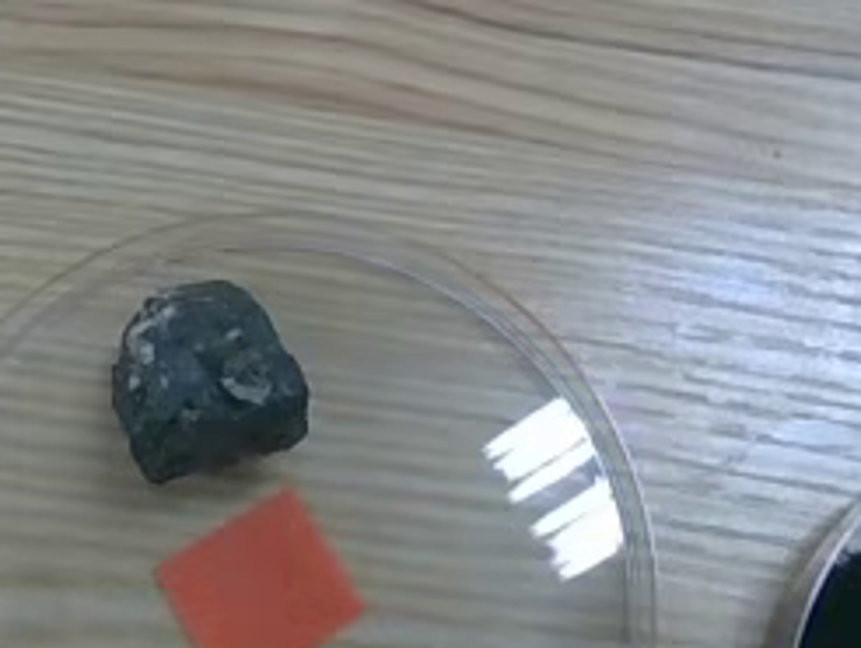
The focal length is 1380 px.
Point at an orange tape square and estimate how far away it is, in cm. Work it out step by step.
Location: (253, 597)
Endpoints: (187, 640), (331, 547)
Size in pixels = sqrt((331 - 187)^2 + (640 - 547)^2) = 171 px
Actual size: about 2.1 cm
Depth = focal length * actual size / size in pixels = 1380 * 2.1 / 171 = 16.9 cm
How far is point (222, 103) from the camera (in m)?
0.192
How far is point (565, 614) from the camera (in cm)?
16.9
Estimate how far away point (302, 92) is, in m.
0.192
